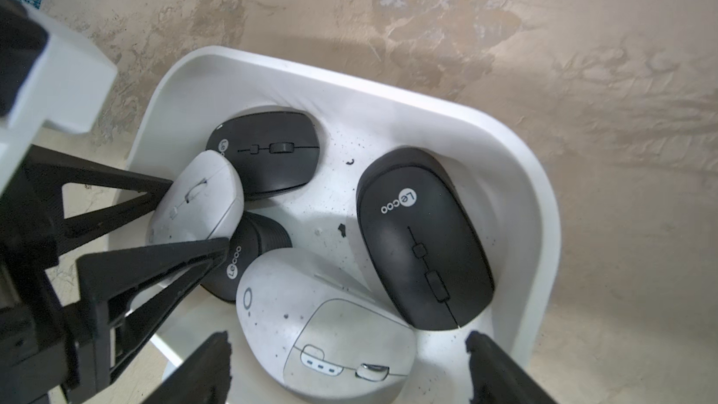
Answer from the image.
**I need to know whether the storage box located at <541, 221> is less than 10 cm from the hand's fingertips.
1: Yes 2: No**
1

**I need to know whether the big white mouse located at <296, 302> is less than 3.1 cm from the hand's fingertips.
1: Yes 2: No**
2

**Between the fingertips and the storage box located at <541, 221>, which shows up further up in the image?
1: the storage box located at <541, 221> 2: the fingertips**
1

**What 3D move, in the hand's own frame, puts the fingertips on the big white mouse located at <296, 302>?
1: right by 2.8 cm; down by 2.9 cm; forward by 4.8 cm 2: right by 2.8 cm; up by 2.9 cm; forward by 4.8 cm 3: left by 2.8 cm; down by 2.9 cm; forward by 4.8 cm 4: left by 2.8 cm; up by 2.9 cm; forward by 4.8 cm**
3

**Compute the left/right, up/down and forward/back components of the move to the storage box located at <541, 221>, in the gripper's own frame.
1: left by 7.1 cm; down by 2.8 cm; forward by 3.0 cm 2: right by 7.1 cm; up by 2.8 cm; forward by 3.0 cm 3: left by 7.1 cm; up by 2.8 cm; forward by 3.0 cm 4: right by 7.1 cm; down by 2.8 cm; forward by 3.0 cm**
2

